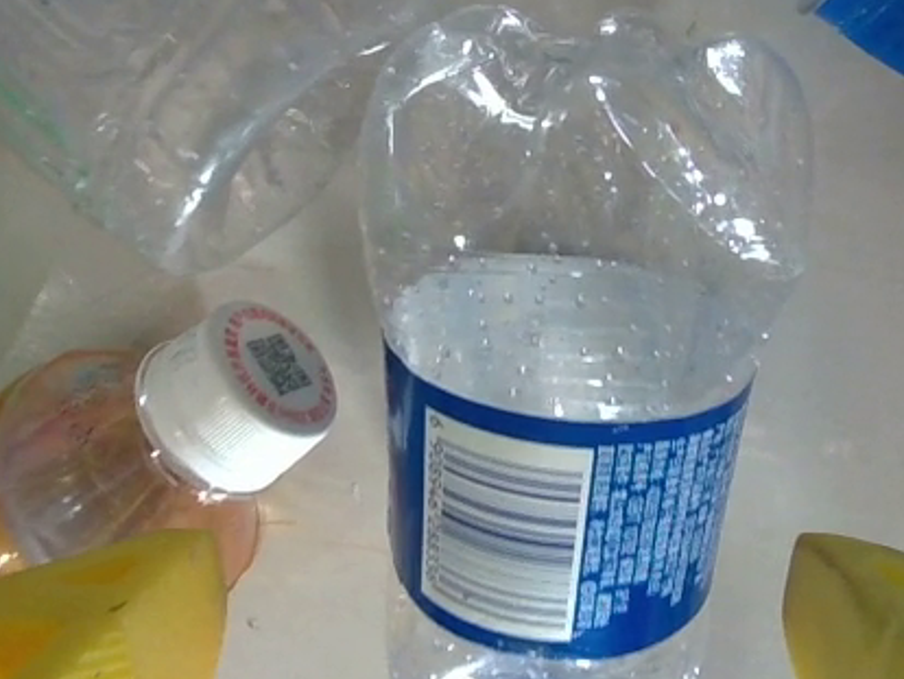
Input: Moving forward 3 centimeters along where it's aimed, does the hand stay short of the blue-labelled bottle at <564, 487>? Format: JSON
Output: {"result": false}
